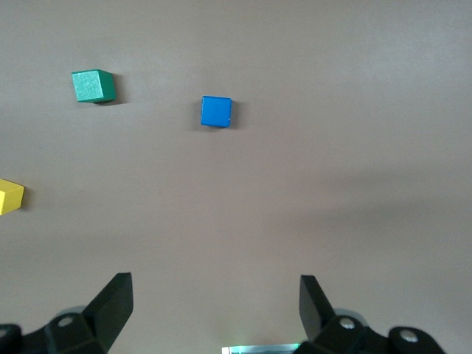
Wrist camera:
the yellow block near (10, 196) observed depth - 544mm.
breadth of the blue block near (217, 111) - 52mm.
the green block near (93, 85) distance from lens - 488mm.
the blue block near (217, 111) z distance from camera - 487mm.
